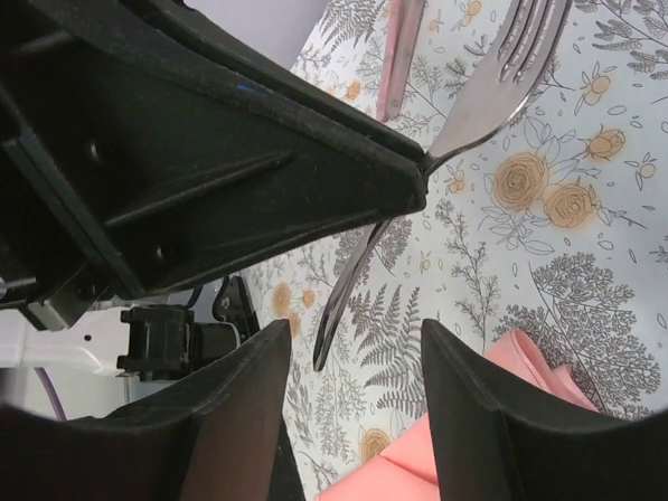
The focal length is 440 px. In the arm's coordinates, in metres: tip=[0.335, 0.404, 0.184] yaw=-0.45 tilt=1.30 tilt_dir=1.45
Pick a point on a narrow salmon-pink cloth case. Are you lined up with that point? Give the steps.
Narrow salmon-pink cloth case: at (388, 498)
Spot straight below the gripper: (569, 357)
Error right in the image ≈ -0.133 m
Error up in the image ≈ -0.092 m
Image right, in the arm's axes = (cos(yaw), sin(yaw)) = (cos(-0.45), sin(-0.45)) = (0.900, -0.435)
Image up, in the arm's axes = (-sin(yaw), cos(yaw)) = (0.435, 0.900)
Move = error right * image right + error up * image up = -0.133 * (0.900, -0.435) + (-0.092) * (0.435, 0.900) = (-0.160, -0.025) m
Goal = tip + move = (0.335, 0.404) + (-0.160, -0.025) = (0.175, 0.379) m
Distance to move = sqrt((-0.160)^2 + (-0.025)^2) = 0.162 m
Lined up (within 0.02 m)? 0.162 >= 0.02, so no
